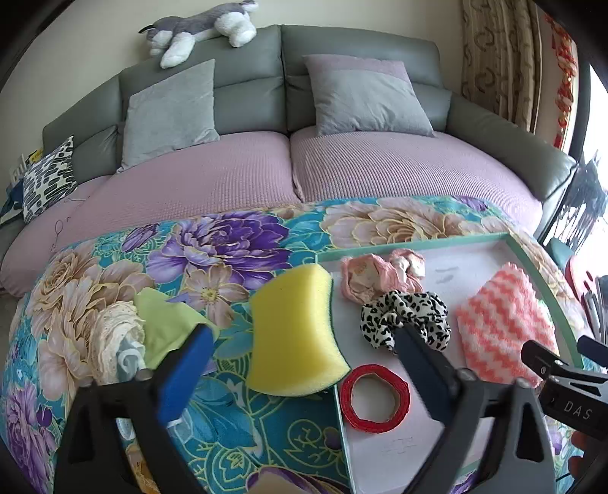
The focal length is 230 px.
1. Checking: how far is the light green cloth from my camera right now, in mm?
Approx. 187 millimetres
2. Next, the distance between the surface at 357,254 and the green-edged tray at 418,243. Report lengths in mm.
Approx. 72 millimetres
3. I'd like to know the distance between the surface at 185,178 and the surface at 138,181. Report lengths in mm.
Approx. 178 millimetres
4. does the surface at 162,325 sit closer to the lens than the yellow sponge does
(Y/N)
N
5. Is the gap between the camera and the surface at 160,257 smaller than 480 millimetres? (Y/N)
Y
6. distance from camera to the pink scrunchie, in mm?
Approx. 197 millimetres
